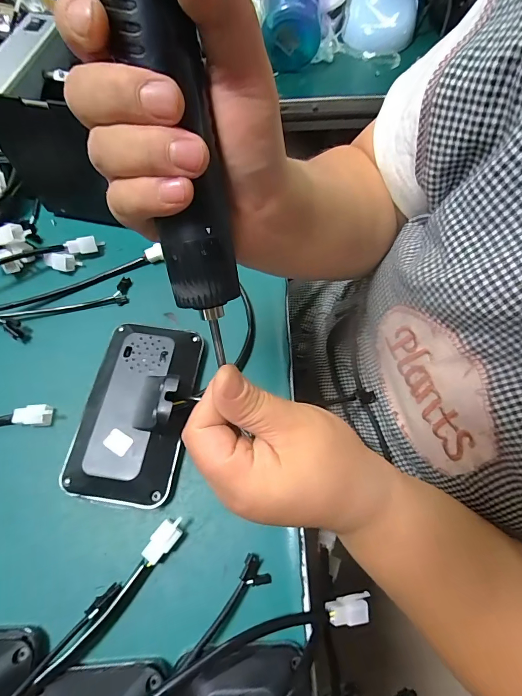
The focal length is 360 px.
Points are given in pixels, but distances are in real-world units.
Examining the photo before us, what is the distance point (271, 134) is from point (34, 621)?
0.360 metres

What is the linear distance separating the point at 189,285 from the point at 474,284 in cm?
15.8

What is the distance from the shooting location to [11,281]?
398mm

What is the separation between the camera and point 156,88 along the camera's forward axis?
0.428ft

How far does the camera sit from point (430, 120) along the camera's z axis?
221mm

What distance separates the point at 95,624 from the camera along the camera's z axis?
0.830ft

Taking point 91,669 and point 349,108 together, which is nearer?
point 91,669

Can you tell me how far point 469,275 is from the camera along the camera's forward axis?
204 mm

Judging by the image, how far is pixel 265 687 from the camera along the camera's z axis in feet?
0.753

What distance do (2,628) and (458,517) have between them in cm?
32.7

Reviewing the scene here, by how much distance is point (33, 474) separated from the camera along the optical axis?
0.316 metres

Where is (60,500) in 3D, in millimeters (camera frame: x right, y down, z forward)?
(-171, 130, 306)

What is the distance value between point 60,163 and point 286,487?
1.655 ft

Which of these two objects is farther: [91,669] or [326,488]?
[91,669]

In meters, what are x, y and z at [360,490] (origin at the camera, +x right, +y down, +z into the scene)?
(0.052, 0.075, 0.188)

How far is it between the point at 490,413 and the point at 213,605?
233mm

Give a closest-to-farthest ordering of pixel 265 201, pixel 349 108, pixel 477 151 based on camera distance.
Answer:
pixel 265 201
pixel 477 151
pixel 349 108

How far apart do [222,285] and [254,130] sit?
0.069 m

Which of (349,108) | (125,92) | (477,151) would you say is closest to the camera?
(125,92)

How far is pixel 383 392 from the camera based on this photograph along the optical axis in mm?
309

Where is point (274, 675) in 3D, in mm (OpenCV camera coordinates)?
(9, 214, 234)

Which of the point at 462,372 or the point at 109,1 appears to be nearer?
the point at 109,1

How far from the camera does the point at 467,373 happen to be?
227mm
